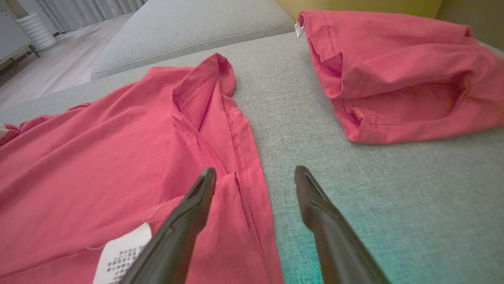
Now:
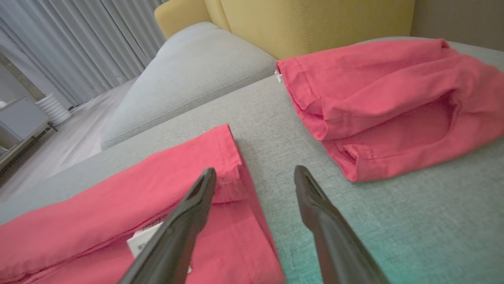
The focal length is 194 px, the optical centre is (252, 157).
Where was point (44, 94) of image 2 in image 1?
[26, 12]
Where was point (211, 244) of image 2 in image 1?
hidden
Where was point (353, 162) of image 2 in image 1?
[357, 124]
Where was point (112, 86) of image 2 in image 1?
[104, 17]
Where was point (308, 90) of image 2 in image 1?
[329, 46]
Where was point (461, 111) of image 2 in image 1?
[467, 95]
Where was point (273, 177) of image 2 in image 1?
[276, 127]
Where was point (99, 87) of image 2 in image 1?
[90, 16]
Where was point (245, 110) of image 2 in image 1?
[255, 61]
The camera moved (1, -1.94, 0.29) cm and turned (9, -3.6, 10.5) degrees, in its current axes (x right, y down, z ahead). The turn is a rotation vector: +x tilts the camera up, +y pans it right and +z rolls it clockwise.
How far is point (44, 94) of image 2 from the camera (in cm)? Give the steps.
Match in image 1: (26, 12)
Lens distortion: too large to triangulate
Depth ≈ 246.0 cm
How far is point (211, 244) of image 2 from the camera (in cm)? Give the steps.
Match in image 1: hidden, so can't triangulate
Depth ≈ 12.5 cm
